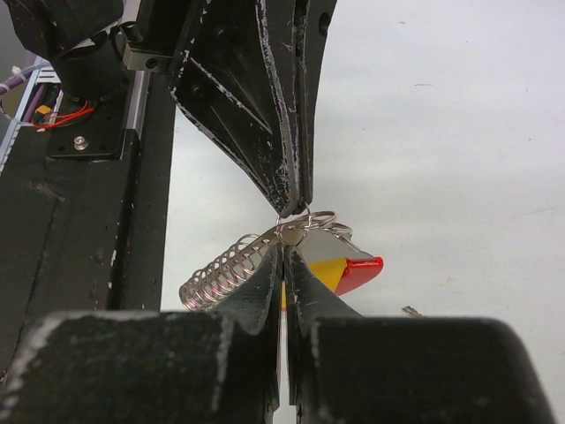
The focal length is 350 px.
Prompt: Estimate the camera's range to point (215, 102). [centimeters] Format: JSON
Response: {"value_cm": 15.9}

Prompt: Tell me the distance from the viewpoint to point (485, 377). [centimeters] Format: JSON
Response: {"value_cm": 3.1}

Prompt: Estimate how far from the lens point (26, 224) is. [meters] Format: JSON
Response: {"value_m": 0.306}

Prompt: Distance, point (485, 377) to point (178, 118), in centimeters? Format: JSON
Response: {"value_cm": 40.7}

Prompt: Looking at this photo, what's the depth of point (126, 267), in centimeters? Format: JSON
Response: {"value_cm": 30.9}

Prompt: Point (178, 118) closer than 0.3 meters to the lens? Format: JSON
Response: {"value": false}

